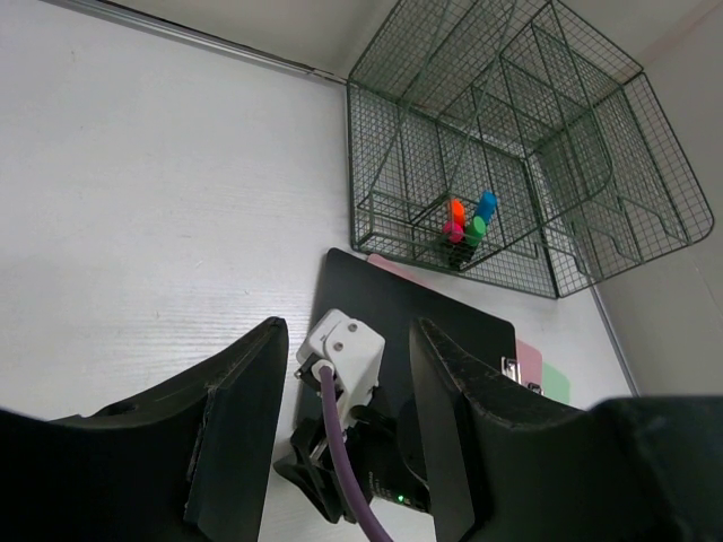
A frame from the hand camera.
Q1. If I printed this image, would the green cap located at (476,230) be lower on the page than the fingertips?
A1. nope

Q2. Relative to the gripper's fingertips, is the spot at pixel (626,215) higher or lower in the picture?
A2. higher

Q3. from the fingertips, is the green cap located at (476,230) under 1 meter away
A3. yep

